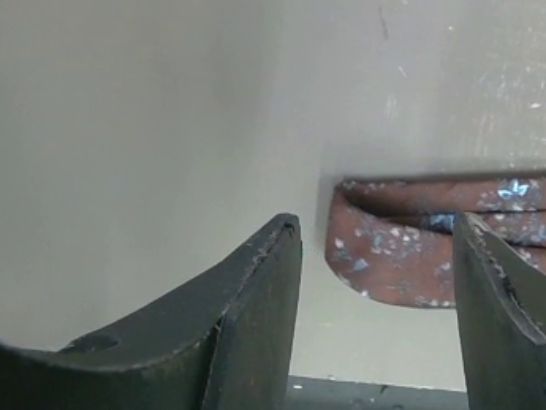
1. Tell me which of the spot at pixel x=68, y=197 and the spot at pixel x=519, y=260 sits nearer to the lens.
The spot at pixel x=519, y=260, I think.
2. How far off is the spot at pixel x=146, y=337 from whoever took this picture?
82 mm, roughly.
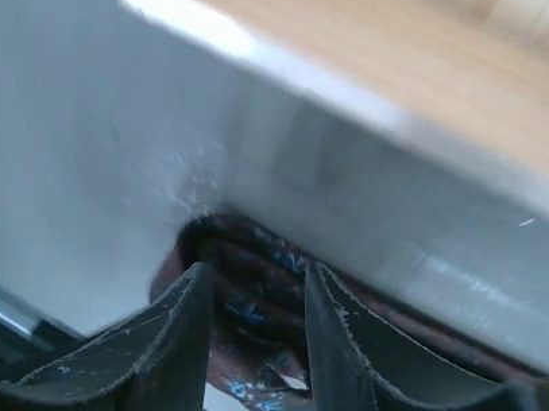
3. Tell me which of the spot at pixel x=331, y=113 and the spot at pixel x=236, y=325 sits nearer to the lens.
The spot at pixel x=331, y=113, I think.
4. How far off is the spot at pixel x=337, y=398 from whoever took this picture?
87 mm, roughly.
